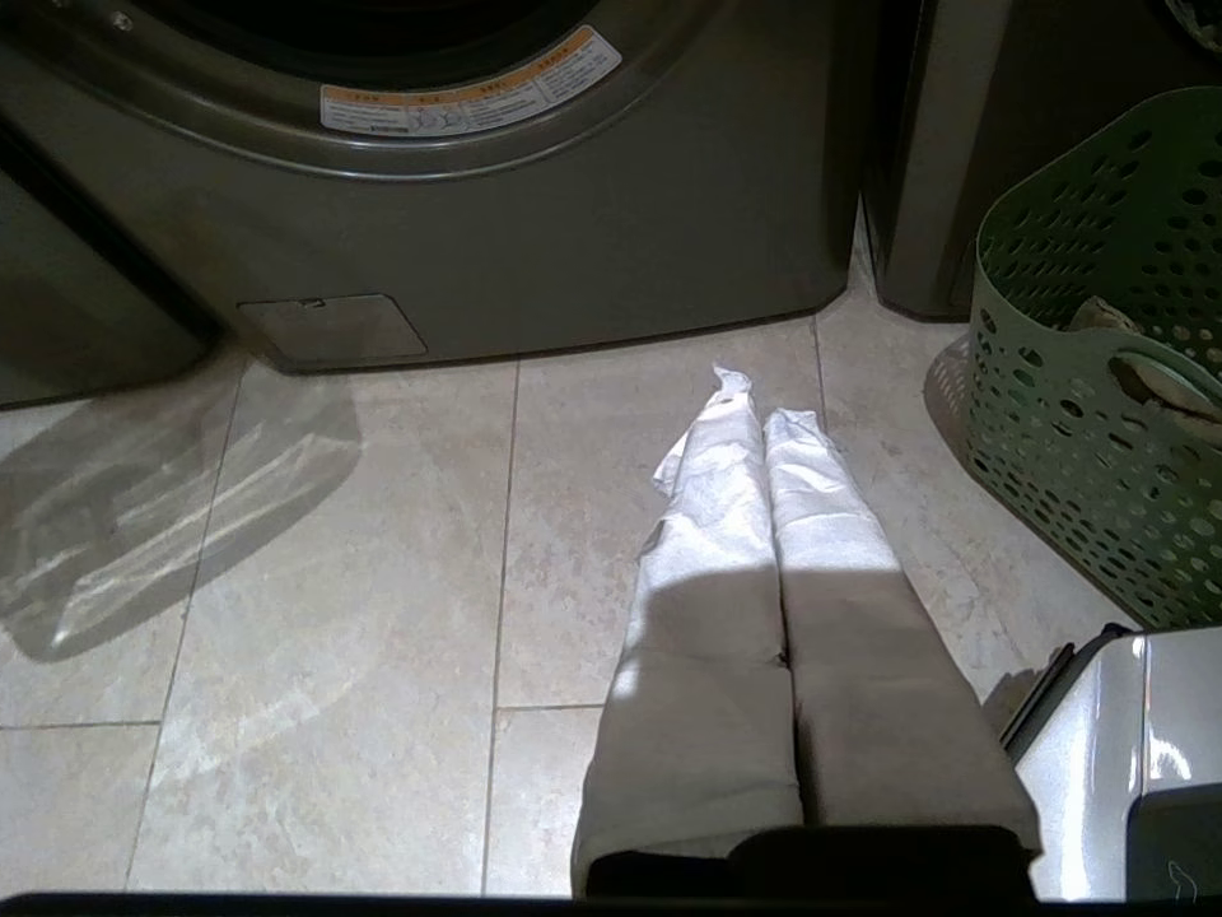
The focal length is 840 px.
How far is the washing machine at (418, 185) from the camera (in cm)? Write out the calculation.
Real size ≈ 64.5 cm
Edge pixels: (78, 185), (857, 185)
Apparent size = 857 - 78 = 779 px
Distance from the camera = focal length * real size / apparent size = 840 * 64.5 / 779 = 69.6 cm
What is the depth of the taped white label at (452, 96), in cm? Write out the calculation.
Real size ≈ 23.1 cm
Edge pixels: (326, 126), (620, 57)
Apparent size = sqrt((620 - 326)^2 + (126 - 57)^2) = 302 px
Distance from the camera = focal length * real size / apparent size = 840 * 23.1 / 302 = 64.3 cm
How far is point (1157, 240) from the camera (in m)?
0.720
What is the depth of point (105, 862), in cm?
75.2
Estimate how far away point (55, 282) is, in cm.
77.4
